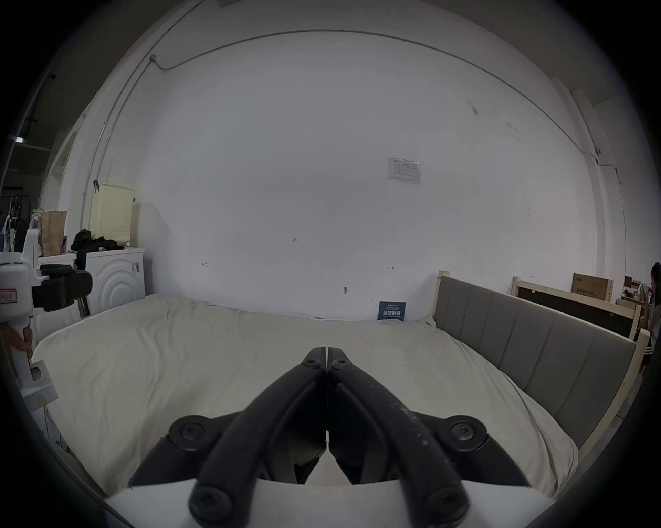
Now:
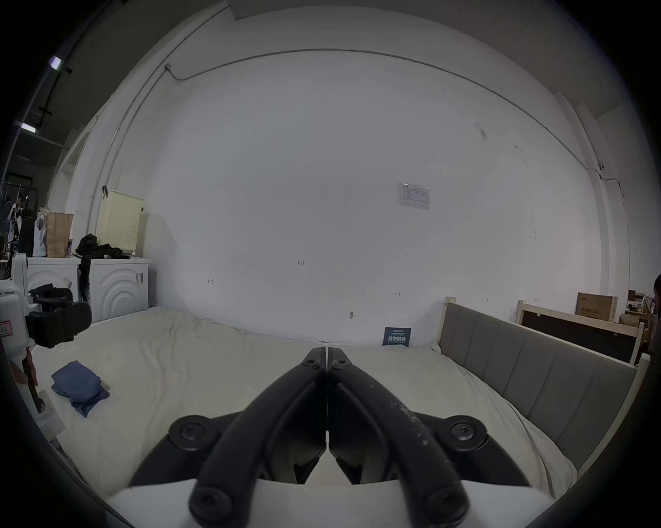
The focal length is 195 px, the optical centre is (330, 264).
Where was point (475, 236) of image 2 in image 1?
[468, 211]
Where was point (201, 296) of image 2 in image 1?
[197, 280]
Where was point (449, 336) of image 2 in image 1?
[443, 309]
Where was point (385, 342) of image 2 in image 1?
[380, 317]
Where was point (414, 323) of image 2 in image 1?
[408, 298]
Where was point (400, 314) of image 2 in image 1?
[394, 288]
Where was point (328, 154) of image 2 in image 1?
[317, 132]
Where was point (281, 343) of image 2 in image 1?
[277, 321]
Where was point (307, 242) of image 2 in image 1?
[299, 219]
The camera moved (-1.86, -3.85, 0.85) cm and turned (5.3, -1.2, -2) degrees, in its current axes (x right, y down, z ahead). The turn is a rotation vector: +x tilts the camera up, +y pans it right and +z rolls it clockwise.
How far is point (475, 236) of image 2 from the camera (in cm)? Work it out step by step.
Same point in image 1: (468, 211)
Lens distortion: too large to triangulate
Depth ≈ 113.3 cm
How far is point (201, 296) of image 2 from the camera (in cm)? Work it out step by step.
Same point in image 1: (197, 280)
Lens distortion: too large to triangulate
Depth ≈ 119.6 cm
